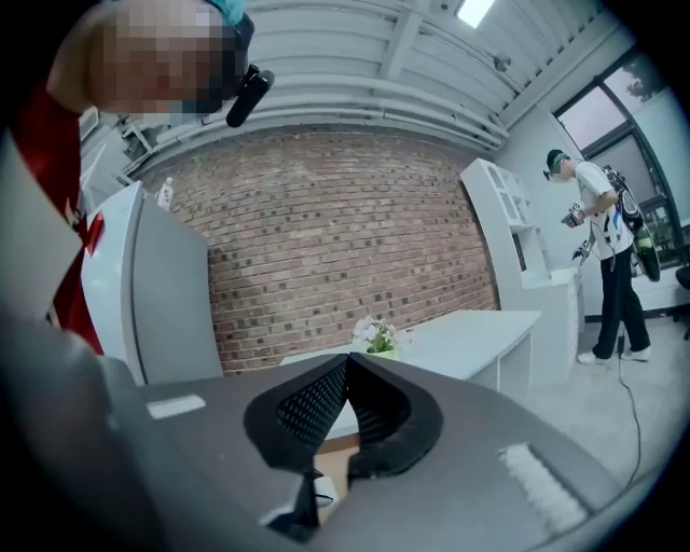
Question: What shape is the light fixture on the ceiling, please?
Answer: The ceiling light looks like a rectangular panel.

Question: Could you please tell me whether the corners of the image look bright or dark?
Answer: Dark, nearly black

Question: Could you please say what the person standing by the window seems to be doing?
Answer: Operating or testing wearable, hand-held equipment

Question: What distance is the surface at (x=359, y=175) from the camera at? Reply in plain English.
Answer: The distance from the camera to the surface at (x=359, y=175) is 1088 mm.

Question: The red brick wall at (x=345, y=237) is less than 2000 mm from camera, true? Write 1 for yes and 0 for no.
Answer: 1

